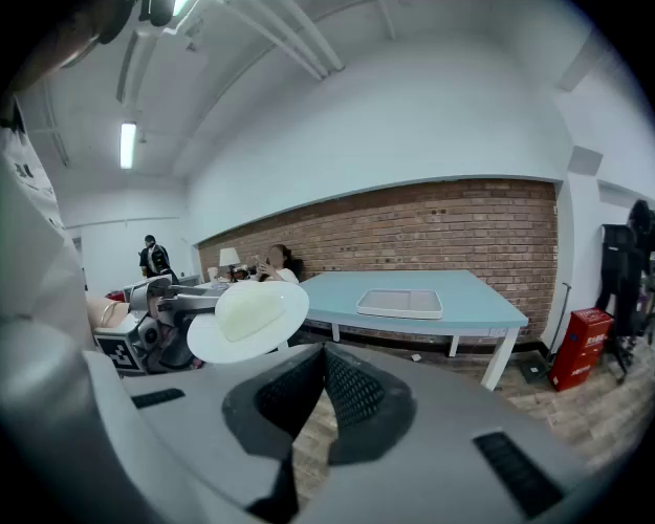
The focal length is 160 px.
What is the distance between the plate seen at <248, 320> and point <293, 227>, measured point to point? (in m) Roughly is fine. 1.7 m.
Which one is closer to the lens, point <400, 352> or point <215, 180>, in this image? Point <400, 352>.
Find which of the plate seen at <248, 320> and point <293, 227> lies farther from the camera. Point <293, 227>.
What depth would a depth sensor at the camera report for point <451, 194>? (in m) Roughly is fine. 1.0 m.
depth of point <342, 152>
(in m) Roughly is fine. 1.2 m.
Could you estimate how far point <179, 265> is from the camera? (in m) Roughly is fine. 2.9 m.
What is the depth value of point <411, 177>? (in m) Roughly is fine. 1.0 m.
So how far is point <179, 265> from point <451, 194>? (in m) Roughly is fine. 4.8 m.
